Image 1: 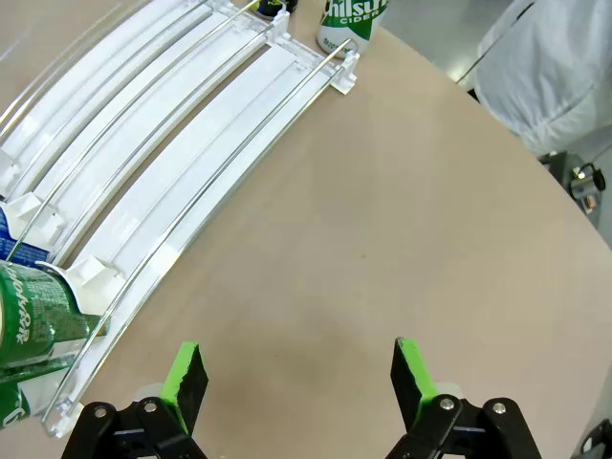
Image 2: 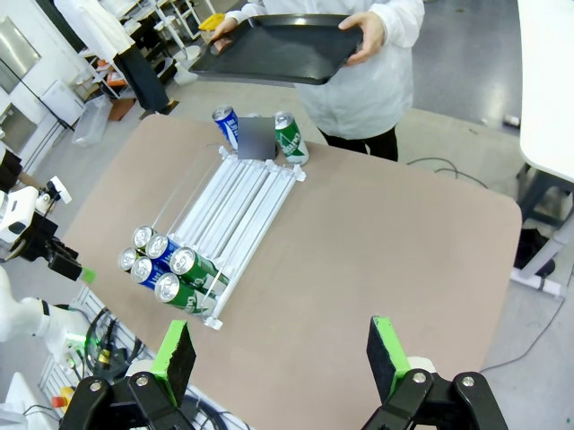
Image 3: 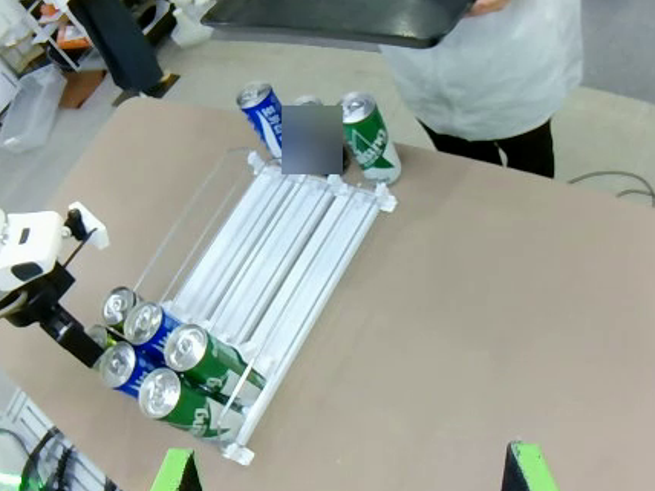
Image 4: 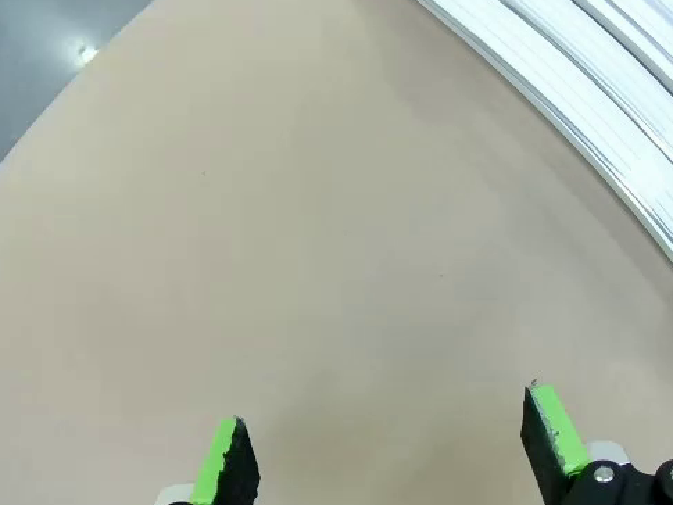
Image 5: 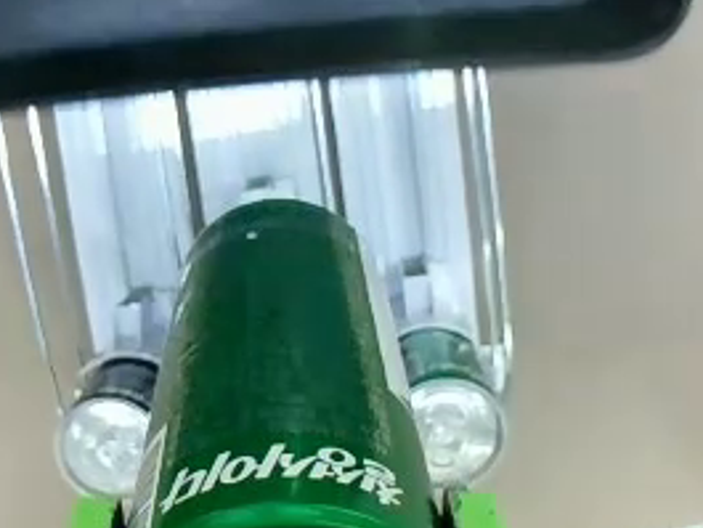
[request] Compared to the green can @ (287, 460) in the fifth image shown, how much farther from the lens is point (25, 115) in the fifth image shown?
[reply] roughly 37.9 centimetres
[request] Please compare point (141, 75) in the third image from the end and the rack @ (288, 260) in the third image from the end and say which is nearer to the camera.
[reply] the rack @ (288, 260) in the third image from the end
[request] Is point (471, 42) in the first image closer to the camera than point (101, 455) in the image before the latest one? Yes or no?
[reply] no
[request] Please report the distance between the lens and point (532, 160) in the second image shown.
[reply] roughly 56.7 centimetres
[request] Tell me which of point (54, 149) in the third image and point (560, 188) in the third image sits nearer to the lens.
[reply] point (560, 188) in the third image
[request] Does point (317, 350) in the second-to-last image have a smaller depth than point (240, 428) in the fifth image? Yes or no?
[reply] no
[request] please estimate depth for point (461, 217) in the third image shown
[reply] roughly 66.8 centimetres
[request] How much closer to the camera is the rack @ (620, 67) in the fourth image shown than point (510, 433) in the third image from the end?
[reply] 28.8 centimetres
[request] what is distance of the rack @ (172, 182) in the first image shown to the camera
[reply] roughly 24.7 centimetres
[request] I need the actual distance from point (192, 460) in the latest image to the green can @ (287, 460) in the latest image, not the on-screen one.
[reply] roughly 1.5 centimetres
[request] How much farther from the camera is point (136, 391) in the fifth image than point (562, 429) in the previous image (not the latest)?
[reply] 31.4 centimetres
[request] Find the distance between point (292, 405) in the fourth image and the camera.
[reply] roughly 24.8 centimetres
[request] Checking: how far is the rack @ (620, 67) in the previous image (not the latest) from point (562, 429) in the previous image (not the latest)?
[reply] roughly 21.2 centimetres
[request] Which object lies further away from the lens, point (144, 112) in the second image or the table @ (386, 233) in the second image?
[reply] point (144, 112) in the second image
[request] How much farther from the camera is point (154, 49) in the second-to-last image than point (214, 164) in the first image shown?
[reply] 4.3 centimetres
